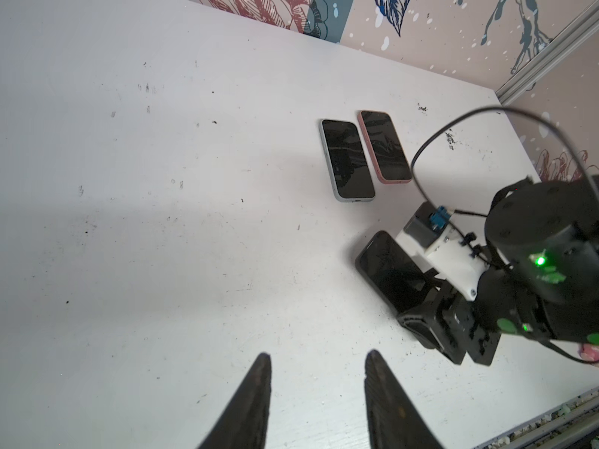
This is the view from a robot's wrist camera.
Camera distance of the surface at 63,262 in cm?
~26.7cm

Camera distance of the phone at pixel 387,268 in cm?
~34.0cm

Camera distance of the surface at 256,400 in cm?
~7.3cm

